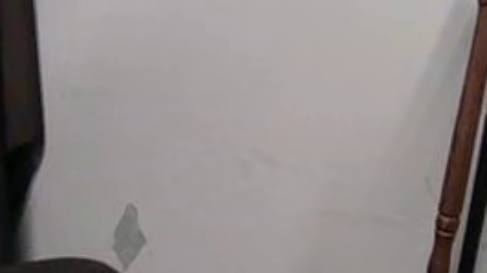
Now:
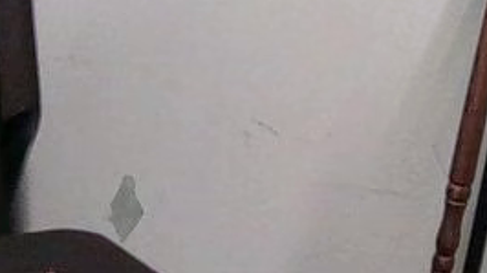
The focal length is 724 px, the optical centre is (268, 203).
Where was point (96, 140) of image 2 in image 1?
[99, 170]
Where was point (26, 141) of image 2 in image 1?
[30, 172]
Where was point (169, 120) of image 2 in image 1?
[170, 151]
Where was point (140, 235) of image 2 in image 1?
[142, 263]
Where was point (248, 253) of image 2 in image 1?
out of view
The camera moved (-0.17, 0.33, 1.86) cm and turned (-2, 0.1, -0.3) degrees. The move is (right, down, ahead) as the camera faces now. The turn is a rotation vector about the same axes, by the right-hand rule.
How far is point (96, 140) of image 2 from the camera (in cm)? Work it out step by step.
In image 1: (99, 170)
Lens distortion: small
Without the rotation = (99, 170) rotated by (2, -0.1, 0.3) degrees = (98, 144)
Disparity in y = 144 - 140 = 4 px, too small to triangulate
Estimated depth ≈ 84.5 cm
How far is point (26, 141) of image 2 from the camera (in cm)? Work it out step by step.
In image 1: (30, 172)
Lens distortion: small
Without the rotation = (30, 172) rotated by (2, -0.1, 0.3) degrees = (28, 145)
Disparity in y = 145 - 141 = 4 px, too small to triangulate
Estimated depth ≈ 100.4 cm
